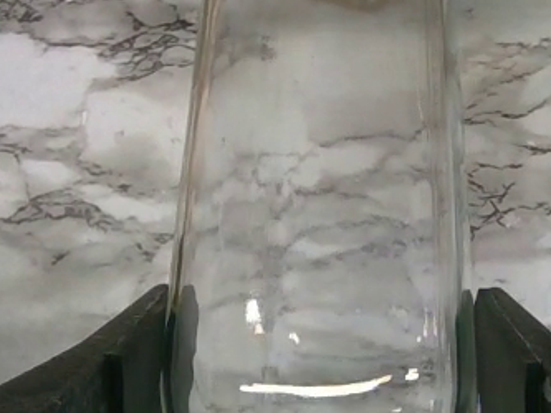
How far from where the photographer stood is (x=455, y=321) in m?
0.131

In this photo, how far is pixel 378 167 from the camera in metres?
0.137

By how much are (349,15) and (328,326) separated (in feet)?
0.210

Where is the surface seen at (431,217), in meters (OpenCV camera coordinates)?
(0.030, 0.002, 0.136)

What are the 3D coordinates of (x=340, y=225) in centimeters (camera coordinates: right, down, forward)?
(1.2, 0.4, 13.4)

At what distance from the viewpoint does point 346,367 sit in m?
0.126

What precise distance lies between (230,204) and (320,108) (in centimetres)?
2.6

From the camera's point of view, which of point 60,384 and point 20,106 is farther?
point 20,106

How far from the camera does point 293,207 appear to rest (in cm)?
13.6

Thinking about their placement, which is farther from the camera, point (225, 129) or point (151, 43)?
point (151, 43)

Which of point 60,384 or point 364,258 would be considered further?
point 364,258

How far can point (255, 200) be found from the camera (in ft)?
0.451

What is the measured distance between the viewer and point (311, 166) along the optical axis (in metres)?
0.138

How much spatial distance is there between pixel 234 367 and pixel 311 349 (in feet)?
0.046

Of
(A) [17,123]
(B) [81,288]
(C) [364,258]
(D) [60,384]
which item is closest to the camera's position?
(D) [60,384]

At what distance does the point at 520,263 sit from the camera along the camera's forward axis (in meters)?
0.254

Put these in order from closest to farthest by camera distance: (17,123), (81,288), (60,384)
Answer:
(60,384), (81,288), (17,123)

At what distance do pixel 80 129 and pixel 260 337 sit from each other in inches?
7.53

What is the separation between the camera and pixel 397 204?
0.444 ft

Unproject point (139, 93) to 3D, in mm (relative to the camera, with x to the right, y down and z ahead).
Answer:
(-53, -45, 296)

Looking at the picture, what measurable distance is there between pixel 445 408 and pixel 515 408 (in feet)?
0.070

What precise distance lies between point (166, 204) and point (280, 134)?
0.490 ft

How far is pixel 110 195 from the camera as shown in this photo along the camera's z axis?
0.945 feet
